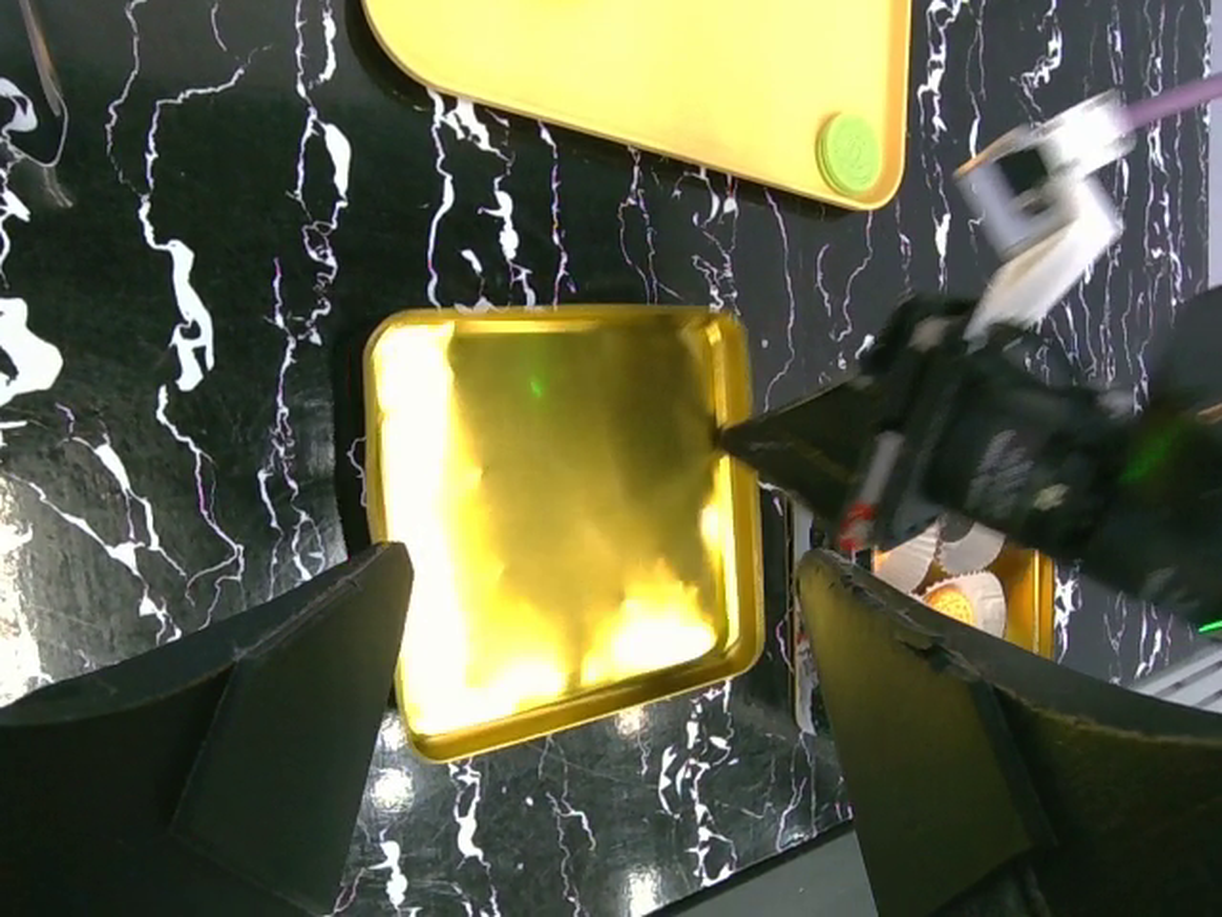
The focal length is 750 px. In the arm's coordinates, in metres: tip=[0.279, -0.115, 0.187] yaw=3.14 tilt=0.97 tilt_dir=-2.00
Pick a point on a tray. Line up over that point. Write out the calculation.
Tray: at (569, 514)
Spot straight below the gripper: (384, 506)
Error right in the picture ≈ 0.083 m
Error up in the picture ≈ -0.006 m
Picture right, in the arm's axes = (cos(yaw), sin(yaw)) = (cos(3.14), sin(3.14)) = (-1.000, 0.002)
Picture up, in the arm's axes = (-sin(yaw), cos(yaw)) = (-0.002, -1.000)
Move = error right · picture right + error up · picture up = 0.083 · (-1.000, 0.002) + (-0.006) · (-0.002, -1.000) = (-0.083, 0.006) m
New position = tip + move = (0.279, -0.115) + (-0.083, 0.006) = (0.196, -0.109) m
Distance to move = √((-0.083)² + 0.006²) = 0.083 m
Lined up already (within 0.02 m)? 0.083 ≥ 0.02, so no
